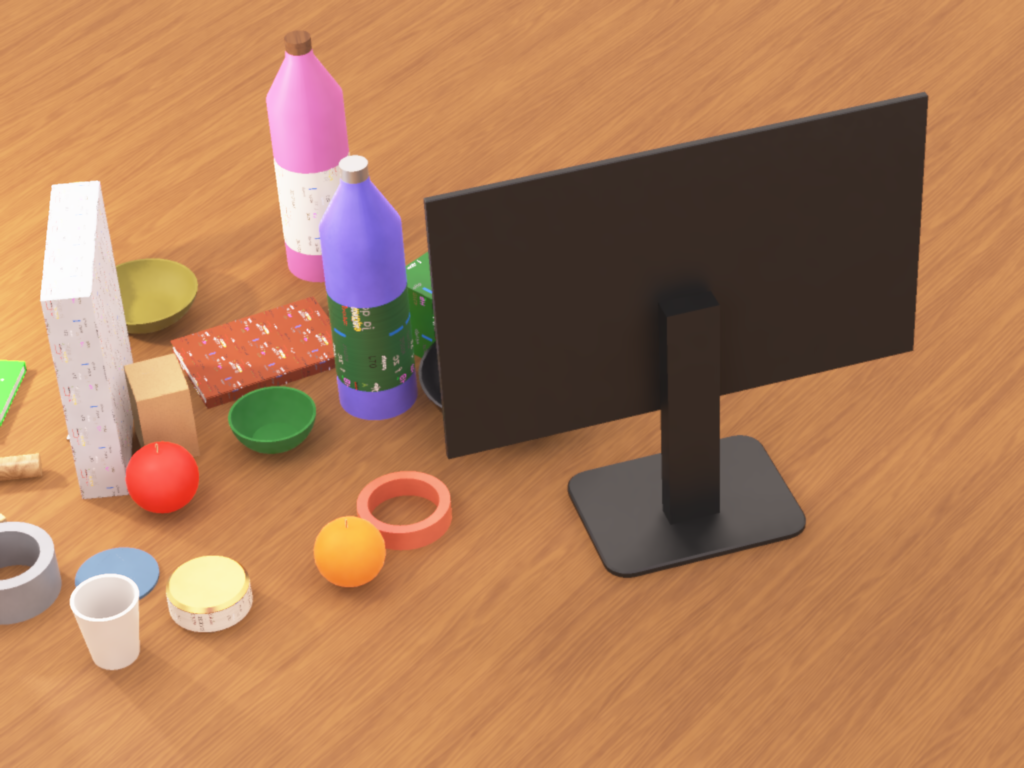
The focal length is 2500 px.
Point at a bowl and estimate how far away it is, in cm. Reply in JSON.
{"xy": [155, 293], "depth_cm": 298.2}
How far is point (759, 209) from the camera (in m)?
2.42
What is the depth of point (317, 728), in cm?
241.4
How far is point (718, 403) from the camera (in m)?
2.52
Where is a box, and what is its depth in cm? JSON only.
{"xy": [88, 337], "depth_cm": 256.8}
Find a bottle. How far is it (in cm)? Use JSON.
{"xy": [367, 297], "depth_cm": 267.6}
